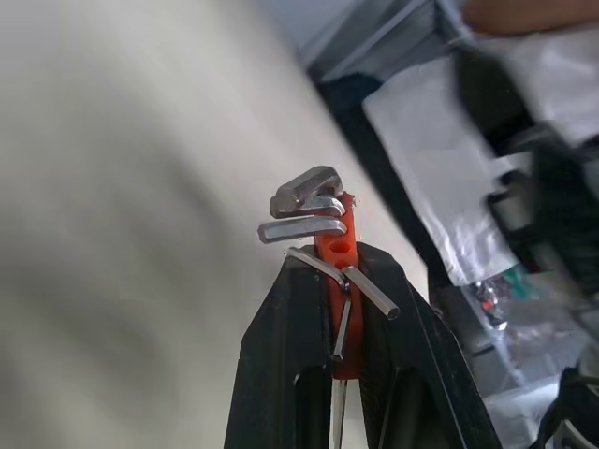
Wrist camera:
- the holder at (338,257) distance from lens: 83 millimeters
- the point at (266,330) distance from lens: 66 millimeters
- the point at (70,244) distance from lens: 109 millimeters
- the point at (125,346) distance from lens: 106 millimeters
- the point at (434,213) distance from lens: 577 millimeters
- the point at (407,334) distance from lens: 64 millimeters
